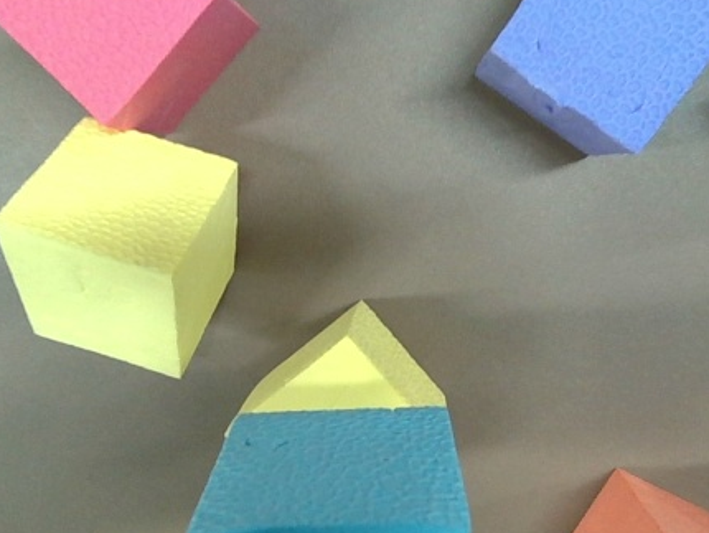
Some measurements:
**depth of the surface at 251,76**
0.272 m

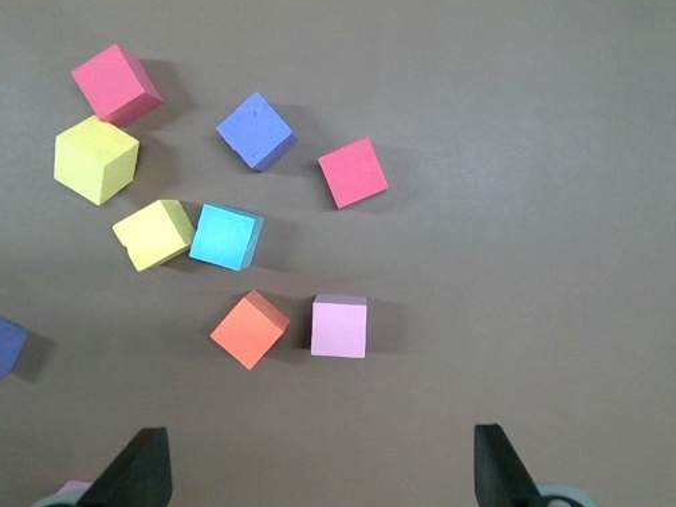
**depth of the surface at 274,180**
0.623 m

